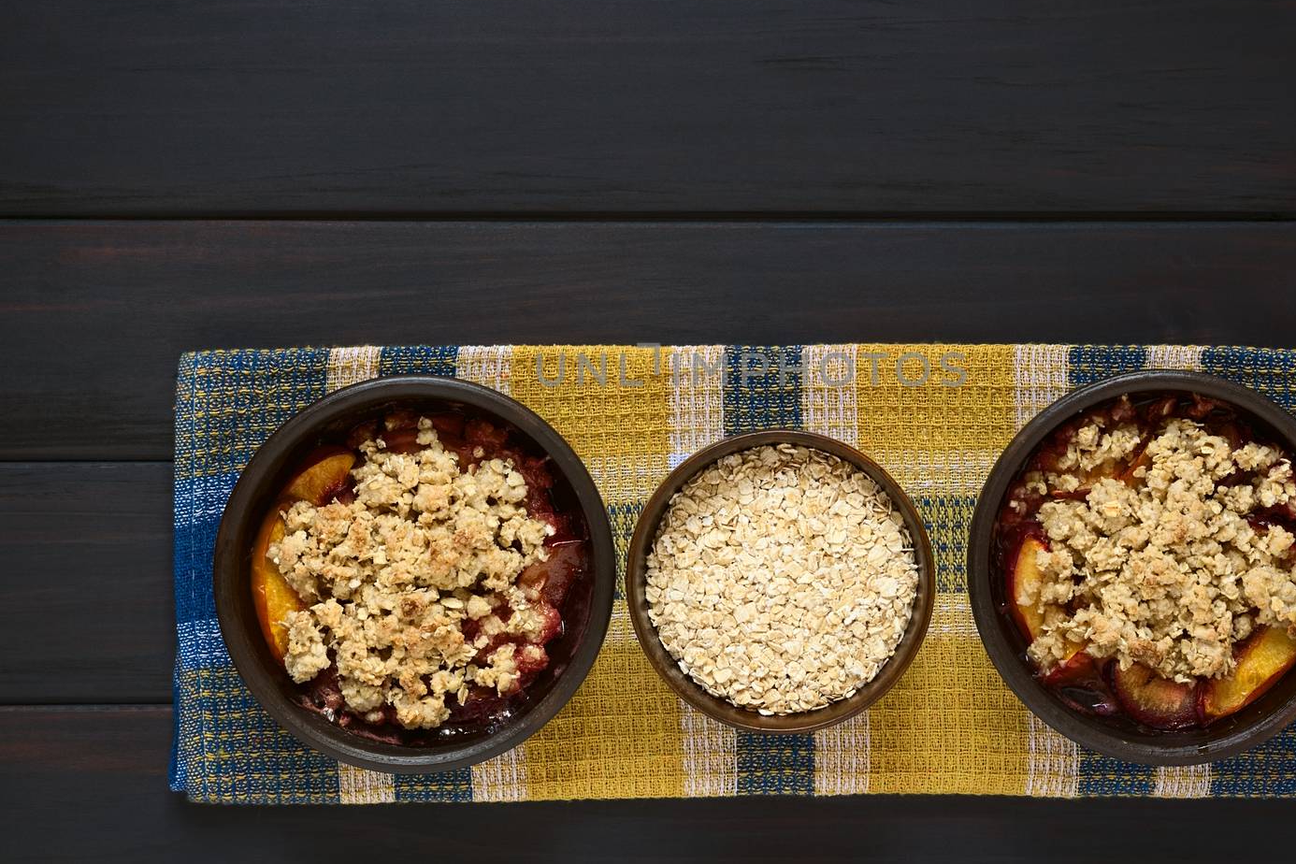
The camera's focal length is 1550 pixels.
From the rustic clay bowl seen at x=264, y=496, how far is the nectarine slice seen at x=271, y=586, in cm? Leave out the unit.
3.3
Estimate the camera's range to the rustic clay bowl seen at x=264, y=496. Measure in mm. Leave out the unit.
542
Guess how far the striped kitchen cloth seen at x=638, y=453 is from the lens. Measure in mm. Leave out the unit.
605
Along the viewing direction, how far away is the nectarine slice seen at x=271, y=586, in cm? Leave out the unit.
54.9
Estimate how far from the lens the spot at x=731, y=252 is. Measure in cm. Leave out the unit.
62.7
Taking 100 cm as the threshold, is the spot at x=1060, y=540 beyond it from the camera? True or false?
False.
